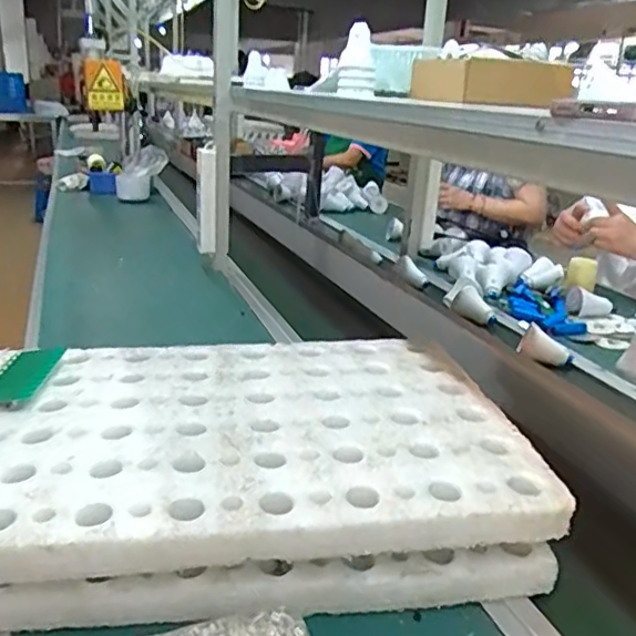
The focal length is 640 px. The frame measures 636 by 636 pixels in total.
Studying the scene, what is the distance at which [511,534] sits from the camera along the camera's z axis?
512 mm

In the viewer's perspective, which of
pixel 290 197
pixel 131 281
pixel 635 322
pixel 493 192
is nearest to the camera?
pixel 635 322

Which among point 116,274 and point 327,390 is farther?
point 116,274

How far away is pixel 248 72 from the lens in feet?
6.819

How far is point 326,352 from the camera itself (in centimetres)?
79.4

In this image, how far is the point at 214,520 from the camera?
0.483 m

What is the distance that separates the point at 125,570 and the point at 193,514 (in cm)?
6.2

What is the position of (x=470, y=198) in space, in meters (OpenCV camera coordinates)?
(0.521, -0.407, 2.176)

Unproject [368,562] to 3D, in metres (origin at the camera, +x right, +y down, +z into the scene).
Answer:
(0.042, 0.205, 0.535)

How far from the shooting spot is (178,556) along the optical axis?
473mm

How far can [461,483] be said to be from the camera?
0.541m

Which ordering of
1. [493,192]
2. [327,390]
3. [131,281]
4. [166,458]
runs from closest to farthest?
[166,458], [327,390], [131,281], [493,192]

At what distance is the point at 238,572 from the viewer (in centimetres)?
51.0

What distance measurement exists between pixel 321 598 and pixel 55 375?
1.285ft

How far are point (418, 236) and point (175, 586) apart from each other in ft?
4.206

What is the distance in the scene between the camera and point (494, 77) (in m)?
1.054

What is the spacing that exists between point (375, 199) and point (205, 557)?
2.024 m

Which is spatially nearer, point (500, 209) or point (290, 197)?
point (500, 209)

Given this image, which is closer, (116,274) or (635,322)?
(635,322)

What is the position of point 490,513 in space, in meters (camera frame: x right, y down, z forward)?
(0.136, 0.155, 0.503)

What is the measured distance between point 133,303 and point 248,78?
104.4 cm

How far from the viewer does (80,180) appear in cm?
259.2

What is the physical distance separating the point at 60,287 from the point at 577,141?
1.162 m
